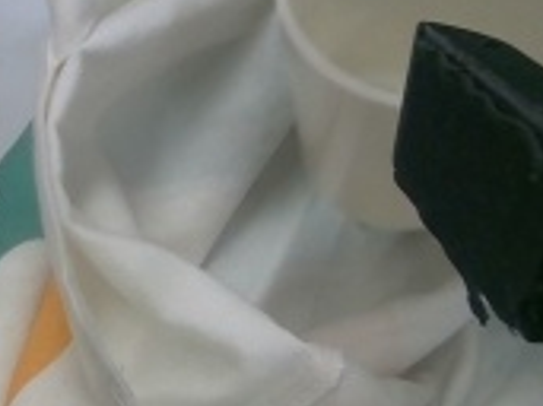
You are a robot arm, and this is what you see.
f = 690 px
Input: How distant is point (376, 325) from point (449, 337)? Report lengths in inches.
Output: 1
Input: Depth reading at point (354, 17)? Report lengths in inches.
Output: 8
Input: Tell me the distance from the camera to point (449, 337). Report lengths in inches.
Output: 10
Input: Quick check: how far is point (500, 369) from point (503, 290)? Report lengths in inches.
Output: 8
Input: Looking at this photo, what's the depth of point (503, 290)? Report lengths in inches.
Output: 4
Input: Please report the distance between the lens and point (500, 369). Report lengths in inches.
Output: 12
